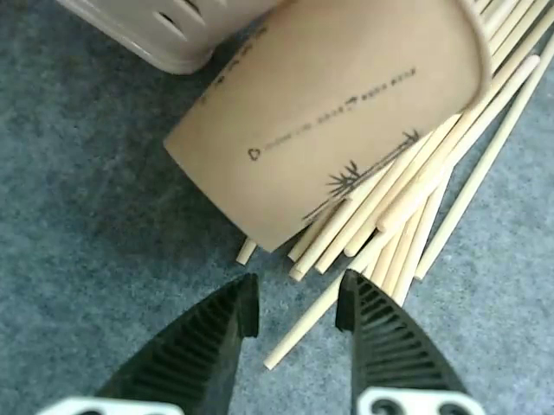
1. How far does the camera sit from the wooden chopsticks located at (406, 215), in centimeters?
About 17.1 centimeters from the camera.
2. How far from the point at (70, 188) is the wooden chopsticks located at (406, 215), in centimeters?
It's about 14.0 centimeters.
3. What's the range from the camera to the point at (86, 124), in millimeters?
About 162 millimeters.
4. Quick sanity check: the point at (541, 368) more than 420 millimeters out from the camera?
no
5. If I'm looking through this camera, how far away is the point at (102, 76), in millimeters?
The point at (102, 76) sits about 167 millimeters away.
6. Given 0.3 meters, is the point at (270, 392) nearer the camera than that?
yes
